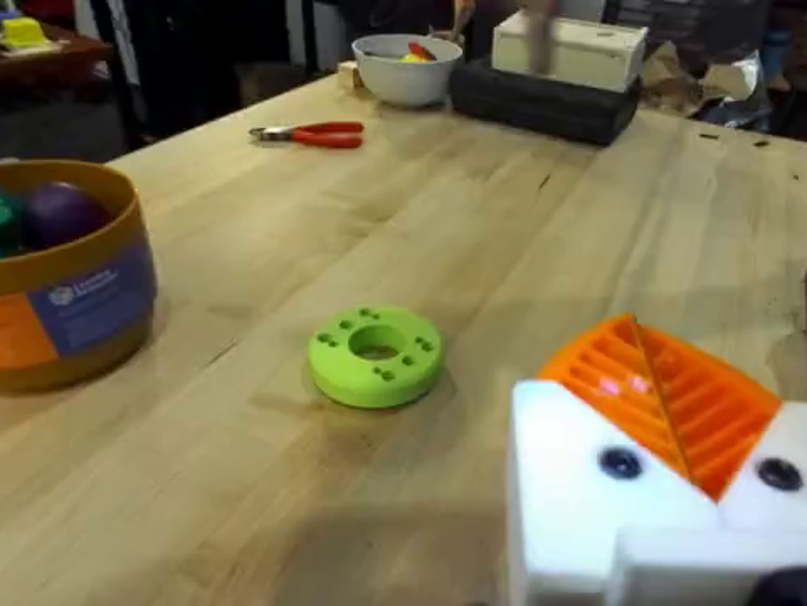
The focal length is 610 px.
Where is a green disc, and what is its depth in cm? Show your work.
Pixel: (379, 344)
Opposite edges: (310, 357), (443, 357)
Size in the image = 443 - 310 = 133 px
Physical size ≈ 8.5 cm
Depth = focal length × physical size / size in the image = 610 × 8.5 / 133 = 39.0 cm
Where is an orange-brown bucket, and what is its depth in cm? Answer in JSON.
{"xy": [49, 305], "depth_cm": 34.2}
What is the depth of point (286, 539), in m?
0.31
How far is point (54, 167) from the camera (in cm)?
41.8
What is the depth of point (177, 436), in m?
0.36
